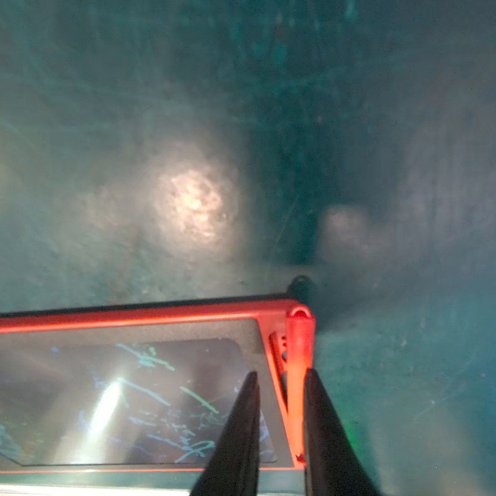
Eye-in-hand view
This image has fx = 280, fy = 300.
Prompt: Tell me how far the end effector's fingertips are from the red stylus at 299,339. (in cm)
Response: 2

